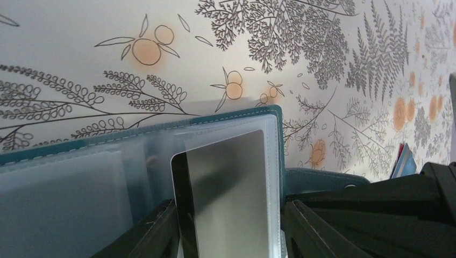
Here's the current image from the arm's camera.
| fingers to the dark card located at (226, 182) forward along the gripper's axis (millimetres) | 15 |
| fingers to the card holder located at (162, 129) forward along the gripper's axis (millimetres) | 17 |
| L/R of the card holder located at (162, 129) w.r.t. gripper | left |
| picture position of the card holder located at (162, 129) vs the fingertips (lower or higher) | higher |
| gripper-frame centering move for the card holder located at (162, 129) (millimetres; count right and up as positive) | (-30, 29) |
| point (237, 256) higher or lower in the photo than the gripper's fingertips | lower |
